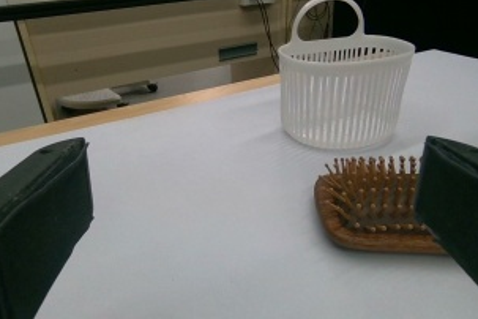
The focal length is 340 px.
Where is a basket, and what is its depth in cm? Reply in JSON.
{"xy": [343, 73], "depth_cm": 30.5}
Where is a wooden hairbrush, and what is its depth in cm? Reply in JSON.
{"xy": [366, 188], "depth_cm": 25.2}
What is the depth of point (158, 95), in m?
2.121
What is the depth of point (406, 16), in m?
1.491
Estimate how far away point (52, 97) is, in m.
1.393
